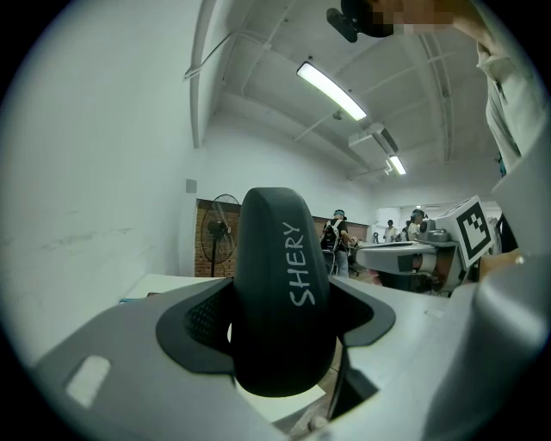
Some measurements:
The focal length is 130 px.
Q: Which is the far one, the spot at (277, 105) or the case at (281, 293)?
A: The spot at (277, 105) is the farther one.
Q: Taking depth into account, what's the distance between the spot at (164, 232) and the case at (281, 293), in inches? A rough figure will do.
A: Best guess: 48 in.
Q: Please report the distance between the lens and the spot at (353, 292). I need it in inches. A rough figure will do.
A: Approximately 3 in.
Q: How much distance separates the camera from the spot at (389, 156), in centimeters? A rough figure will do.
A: About 199 cm from the camera.
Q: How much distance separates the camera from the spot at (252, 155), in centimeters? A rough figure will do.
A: About 203 cm.
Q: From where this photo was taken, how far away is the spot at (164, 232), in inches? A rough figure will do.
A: The camera is 34 in from the spot at (164, 232).
